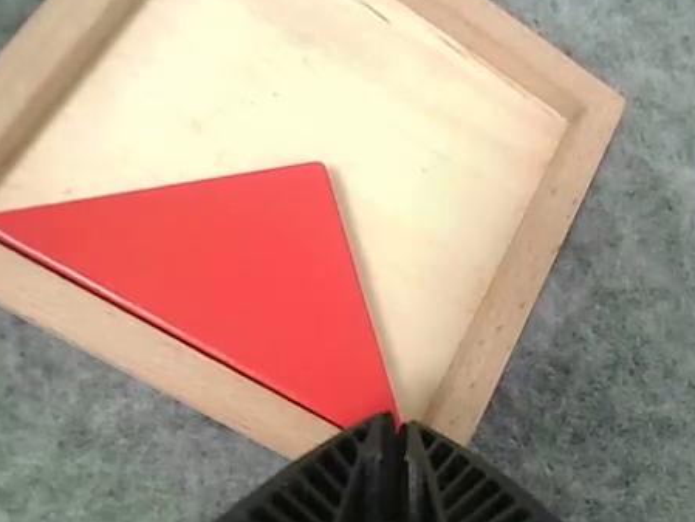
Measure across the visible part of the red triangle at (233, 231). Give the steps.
Actual span: about 4.1 cm
Edges: (176, 337), (267, 170)
Span in the image = sqrt((267 - 176)^2 + (337 - 170)^2) = 190 px
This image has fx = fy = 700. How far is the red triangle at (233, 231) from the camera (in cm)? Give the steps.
Distance = focal length * actual span / span in the image = 700 * 4.1 / 190 = 15.1 cm
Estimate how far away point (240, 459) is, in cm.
14.7
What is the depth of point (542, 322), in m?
0.176
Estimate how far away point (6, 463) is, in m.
0.134
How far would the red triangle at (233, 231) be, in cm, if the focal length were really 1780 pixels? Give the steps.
Distance = focal length * actual span / span in the image = 1780 * 4.1 / 190 = 38.4 cm
